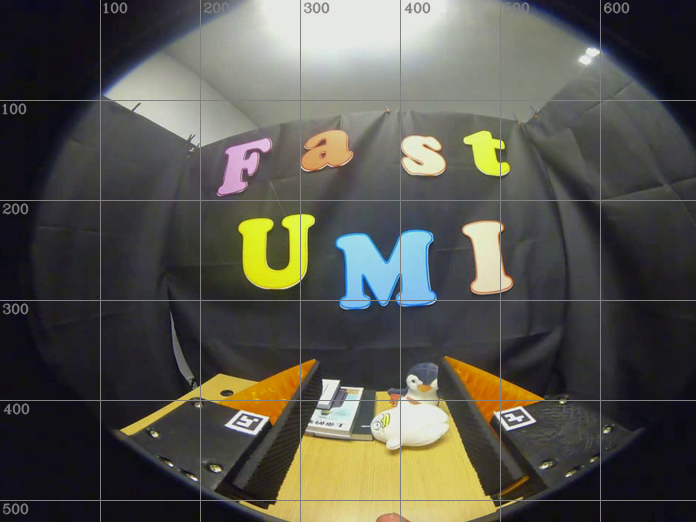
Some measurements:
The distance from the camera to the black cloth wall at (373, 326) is 85.0 centimetres.
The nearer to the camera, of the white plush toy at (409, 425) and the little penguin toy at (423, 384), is the white plush toy.
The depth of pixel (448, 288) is 80.1 centimetres.
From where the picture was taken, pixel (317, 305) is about 89.5 centimetres away.
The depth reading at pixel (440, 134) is 86.7 centimetres.
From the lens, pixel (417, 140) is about 88.3 centimetres away.
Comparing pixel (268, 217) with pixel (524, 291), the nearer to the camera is pixel (524, 291).
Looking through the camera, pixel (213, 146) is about 105.1 centimetres away.
